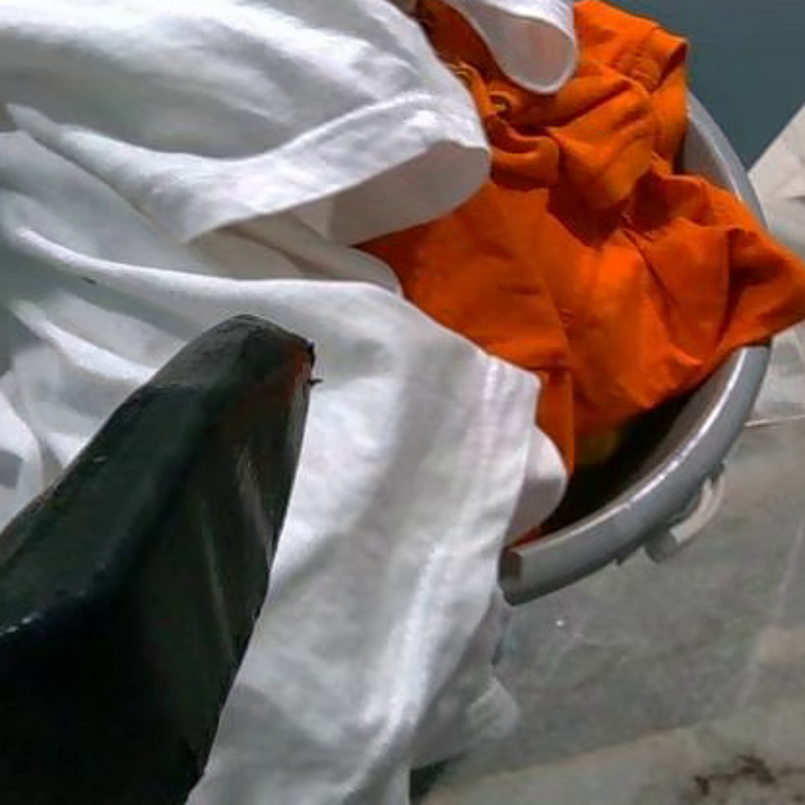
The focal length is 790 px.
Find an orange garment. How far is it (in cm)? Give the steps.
Pixel: (600, 270)
Edges: (431, 0), (681, 391)
Span in pixels = √((681 - 431)² + (391 - 0)²) = 464 px
Physical span ≈ 17.2 cm
Depth = focal length · physical span / span in pixels = 790 · 17.2 / 464 = 29.3 cm
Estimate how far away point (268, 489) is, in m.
0.089
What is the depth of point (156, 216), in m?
0.185
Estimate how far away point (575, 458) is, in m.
0.313
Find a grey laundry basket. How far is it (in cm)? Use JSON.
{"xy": [664, 499], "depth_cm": 26.6}
